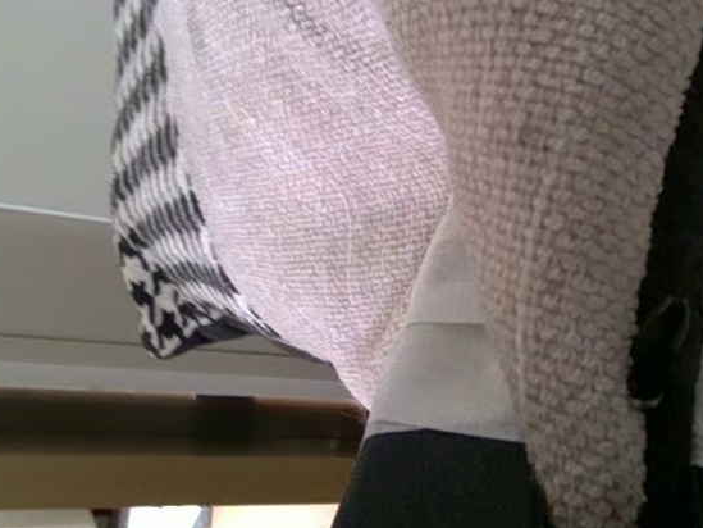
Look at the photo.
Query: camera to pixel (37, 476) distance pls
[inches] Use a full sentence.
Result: From where the picture was taken, pixel (37, 476) is about 29.6 inches away.
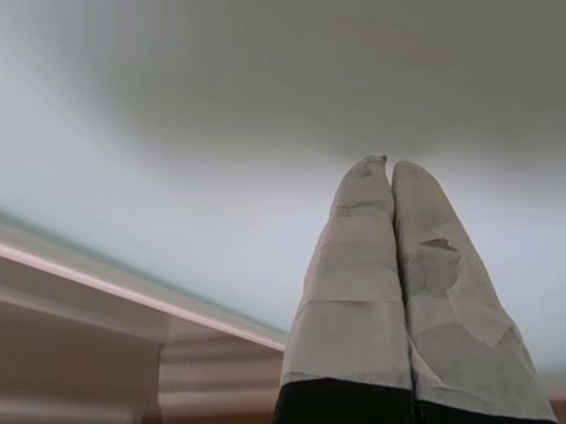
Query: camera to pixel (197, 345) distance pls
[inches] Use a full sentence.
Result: From where the picture was taken, pixel (197, 345) is about 36.7 inches away.
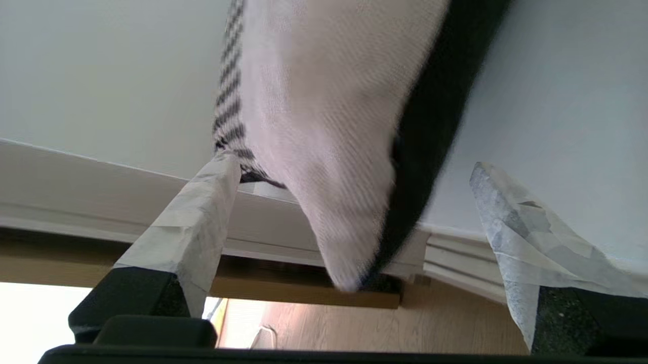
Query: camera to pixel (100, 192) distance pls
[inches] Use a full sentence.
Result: From where the picture was taken, pixel (100, 192) is about 20.0 inches away.
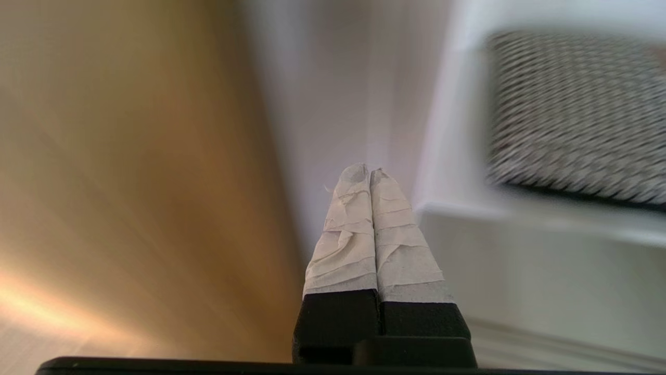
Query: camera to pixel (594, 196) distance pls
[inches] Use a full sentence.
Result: From where the picture was taken, pixel (594, 196) is about 18.7 inches away.
